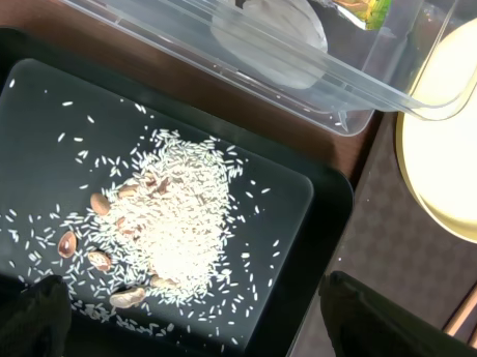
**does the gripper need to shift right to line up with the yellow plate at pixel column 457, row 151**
Yes.

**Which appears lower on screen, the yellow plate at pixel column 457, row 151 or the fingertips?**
The fingertips are lower in the image.

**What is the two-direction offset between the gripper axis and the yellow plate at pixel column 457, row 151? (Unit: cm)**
The gripper should go 22.5 cm right and 3.6 cm down.

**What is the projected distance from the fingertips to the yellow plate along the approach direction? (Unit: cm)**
Estimated 19.1 cm.

